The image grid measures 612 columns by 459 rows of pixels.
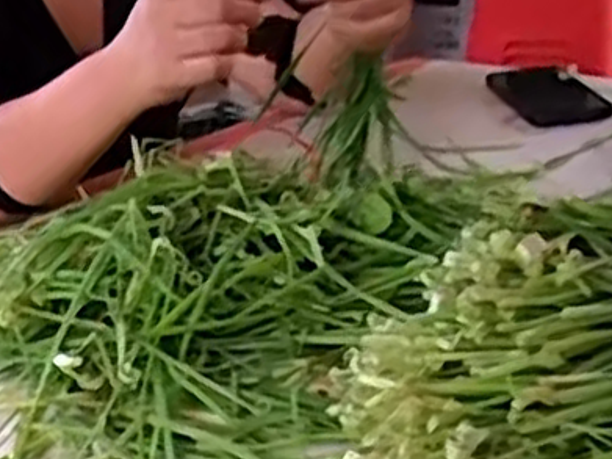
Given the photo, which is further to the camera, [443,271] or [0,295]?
[0,295]

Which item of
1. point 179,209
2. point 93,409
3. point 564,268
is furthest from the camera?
point 179,209

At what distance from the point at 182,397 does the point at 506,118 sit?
52.7 centimetres

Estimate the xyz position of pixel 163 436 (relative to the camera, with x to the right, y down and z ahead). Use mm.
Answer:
(-75, 109, 543)

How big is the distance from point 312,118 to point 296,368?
1.519 ft

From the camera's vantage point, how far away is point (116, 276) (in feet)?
2.06

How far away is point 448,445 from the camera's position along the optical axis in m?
0.40

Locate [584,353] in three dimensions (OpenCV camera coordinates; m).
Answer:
(0.113, 0.051, 0.432)

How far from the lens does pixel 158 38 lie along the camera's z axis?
715 mm

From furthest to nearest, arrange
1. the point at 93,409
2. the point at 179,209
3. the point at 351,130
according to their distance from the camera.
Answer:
the point at 351,130 > the point at 179,209 > the point at 93,409

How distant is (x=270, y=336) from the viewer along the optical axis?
623 millimetres

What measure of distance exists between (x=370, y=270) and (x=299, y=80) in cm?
36.8

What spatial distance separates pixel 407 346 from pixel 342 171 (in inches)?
18.45

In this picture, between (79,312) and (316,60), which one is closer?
(79,312)

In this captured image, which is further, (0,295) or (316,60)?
(316,60)

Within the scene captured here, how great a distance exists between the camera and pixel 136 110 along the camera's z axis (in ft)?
2.48

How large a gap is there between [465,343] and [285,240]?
0.831 feet

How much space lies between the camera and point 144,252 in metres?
0.64

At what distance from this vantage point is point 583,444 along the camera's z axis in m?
0.42

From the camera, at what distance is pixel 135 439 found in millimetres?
543

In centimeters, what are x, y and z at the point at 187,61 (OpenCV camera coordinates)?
(-8.0, -11.2, 71.1)

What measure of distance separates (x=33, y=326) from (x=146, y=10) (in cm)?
23.3

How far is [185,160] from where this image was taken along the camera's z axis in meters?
0.76
